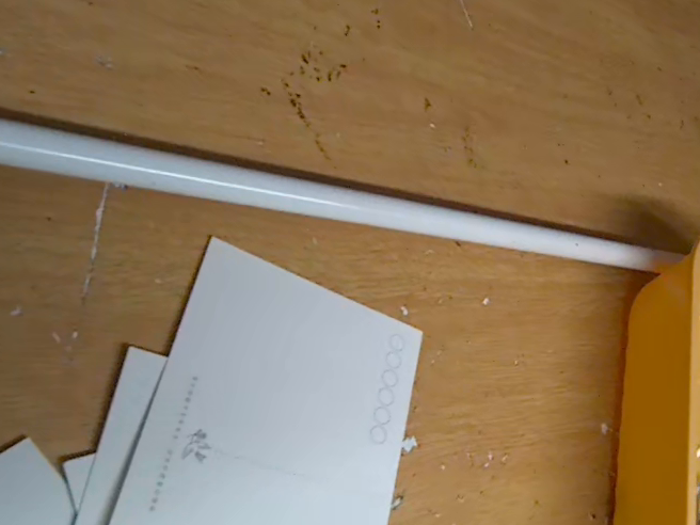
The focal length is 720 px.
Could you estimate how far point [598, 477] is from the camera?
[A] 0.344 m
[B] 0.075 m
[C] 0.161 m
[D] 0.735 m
A

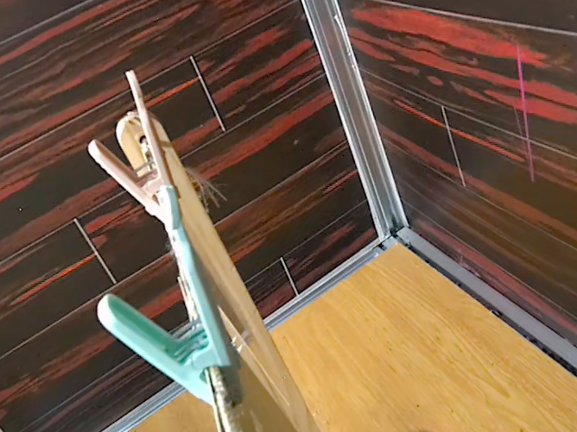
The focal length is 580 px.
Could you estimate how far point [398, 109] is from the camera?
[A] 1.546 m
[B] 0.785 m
B

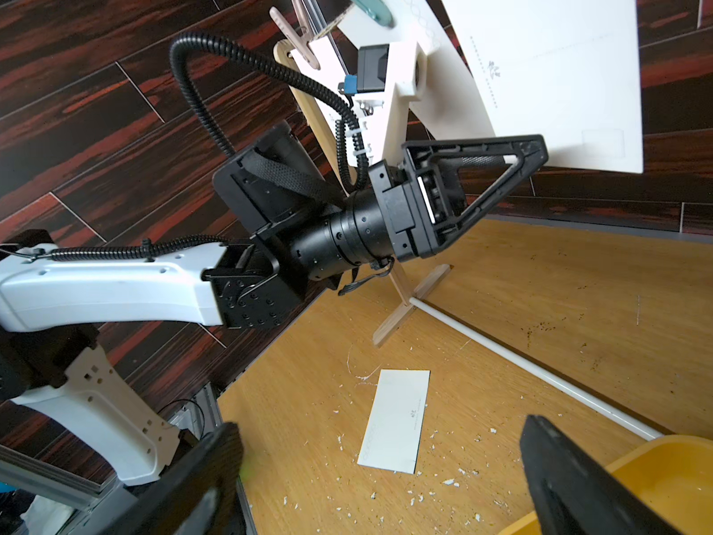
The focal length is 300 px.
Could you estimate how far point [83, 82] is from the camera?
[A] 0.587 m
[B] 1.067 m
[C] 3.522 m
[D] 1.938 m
A

